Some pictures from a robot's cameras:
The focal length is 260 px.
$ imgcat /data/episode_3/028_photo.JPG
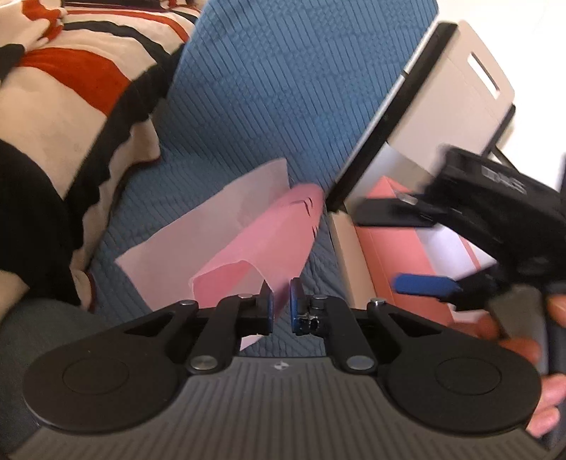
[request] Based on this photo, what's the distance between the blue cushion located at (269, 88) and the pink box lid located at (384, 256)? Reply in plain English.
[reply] The vector from the blue cushion located at (269, 88) to the pink box lid located at (384, 256) has a length of 15.0 inches.
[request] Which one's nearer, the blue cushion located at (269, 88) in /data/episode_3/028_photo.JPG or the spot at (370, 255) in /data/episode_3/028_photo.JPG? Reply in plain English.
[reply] Of the two, the blue cushion located at (269, 88) in /data/episode_3/028_photo.JPG and the spot at (370, 255) in /data/episode_3/028_photo.JPG, the one nearest the camera is the blue cushion located at (269, 88) in /data/episode_3/028_photo.JPG.
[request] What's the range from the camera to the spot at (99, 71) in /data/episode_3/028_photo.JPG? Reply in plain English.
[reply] The spot at (99, 71) in /data/episode_3/028_photo.JPG sits 9.0 inches from the camera.
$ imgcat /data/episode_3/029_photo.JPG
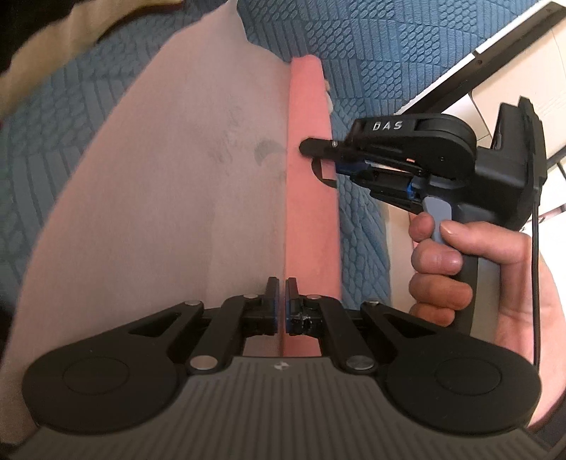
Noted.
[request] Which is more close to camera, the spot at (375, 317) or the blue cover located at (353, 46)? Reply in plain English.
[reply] For the spot at (375, 317) versus the blue cover located at (353, 46), closer to the camera is the spot at (375, 317).
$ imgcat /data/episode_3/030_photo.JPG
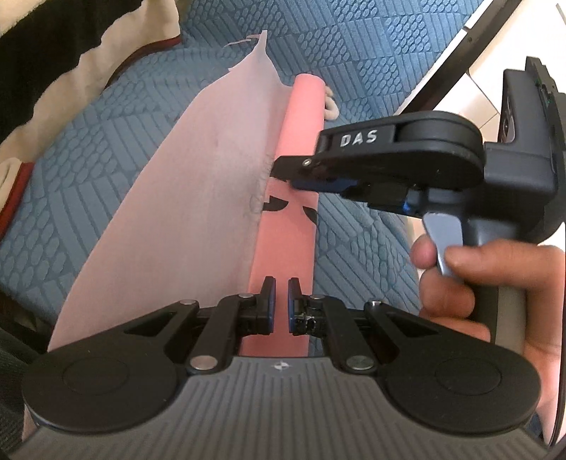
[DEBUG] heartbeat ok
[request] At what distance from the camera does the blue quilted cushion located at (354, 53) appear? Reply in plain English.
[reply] Relative to the camera, the blue quilted cushion located at (354, 53) sits at a depth of 12.9 inches.
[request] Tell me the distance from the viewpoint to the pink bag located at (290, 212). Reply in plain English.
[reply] The pink bag located at (290, 212) has a depth from the camera of 7.5 inches.
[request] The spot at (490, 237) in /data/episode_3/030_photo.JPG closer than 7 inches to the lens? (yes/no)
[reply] Yes
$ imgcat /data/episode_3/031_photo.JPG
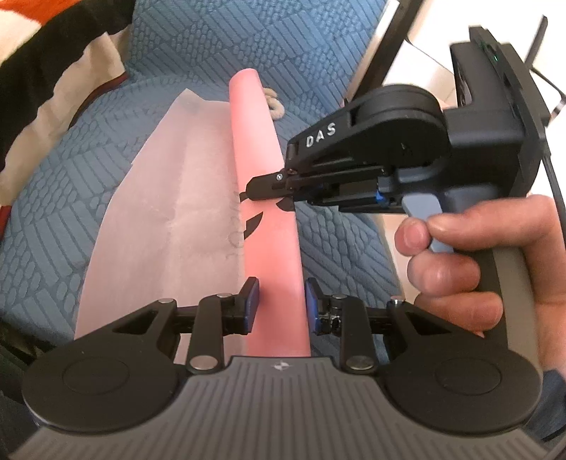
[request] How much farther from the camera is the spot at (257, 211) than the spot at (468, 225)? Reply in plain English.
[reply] The depth of the spot at (257, 211) exceeds that of the spot at (468, 225) by 3.5 inches.
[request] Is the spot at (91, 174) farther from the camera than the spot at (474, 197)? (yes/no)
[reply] Yes
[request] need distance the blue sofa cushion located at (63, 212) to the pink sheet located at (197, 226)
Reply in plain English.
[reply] Taking depth into account, the blue sofa cushion located at (63, 212) and the pink sheet located at (197, 226) are 5.0 inches apart.
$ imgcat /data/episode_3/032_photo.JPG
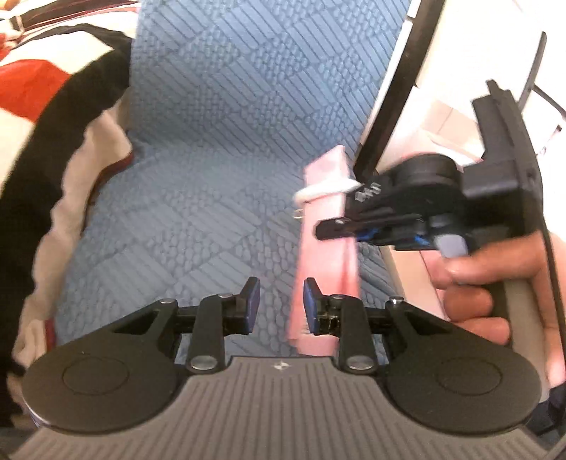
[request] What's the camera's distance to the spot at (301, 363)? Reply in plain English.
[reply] The distance between the camera and the spot at (301, 363) comes out to 2.5 inches.
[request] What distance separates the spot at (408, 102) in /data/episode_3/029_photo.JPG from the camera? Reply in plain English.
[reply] Seen from the camera, the spot at (408, 102) in /data/episode_3/029_photo.JPG lies at a depth of 15.0 inches.
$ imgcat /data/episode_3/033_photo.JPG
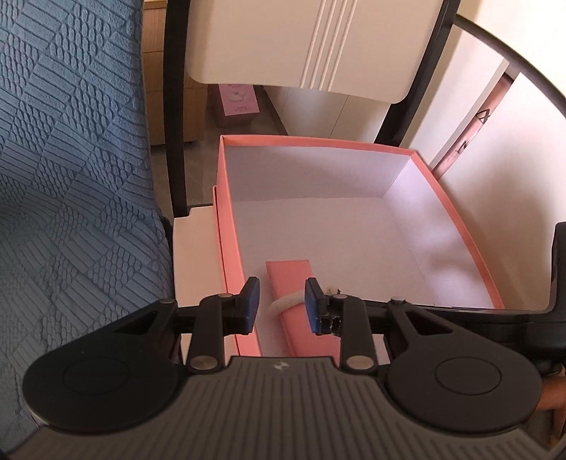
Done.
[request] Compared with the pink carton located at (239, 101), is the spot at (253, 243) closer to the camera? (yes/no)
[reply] Yes
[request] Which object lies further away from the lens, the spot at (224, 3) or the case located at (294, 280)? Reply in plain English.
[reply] Comparing how far the spot at (224, 3) and the case located at (294, 280) are from the camera, the farther is the case located at (294, 280).
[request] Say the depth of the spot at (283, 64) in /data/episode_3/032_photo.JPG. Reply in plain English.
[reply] By my estimate, the spot at (283, 64) in /data/episode_3/032_photo.JPG is 12.4 inches from the camera.
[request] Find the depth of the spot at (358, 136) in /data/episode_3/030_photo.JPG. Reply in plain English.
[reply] The camera is separated from the spot at (358, 136) in /data/episode_3/030_photo.JPG by 5.1 inches.
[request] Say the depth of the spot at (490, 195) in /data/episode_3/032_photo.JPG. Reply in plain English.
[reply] The z-distance from the camera to the spot at (490, 195) in /data/episode_3/032_photo.JPG is 3.9 inches.
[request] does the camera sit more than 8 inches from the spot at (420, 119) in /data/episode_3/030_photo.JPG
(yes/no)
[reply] No
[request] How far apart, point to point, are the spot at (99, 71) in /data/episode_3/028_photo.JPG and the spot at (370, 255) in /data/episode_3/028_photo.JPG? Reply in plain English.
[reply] Straight-line distance, the spot at (99, 71) in /data/episode_3/028_photo.JPG to the spot at (370, 255) in /data/episode_3/028_photo.JPG: 22.4 inches.
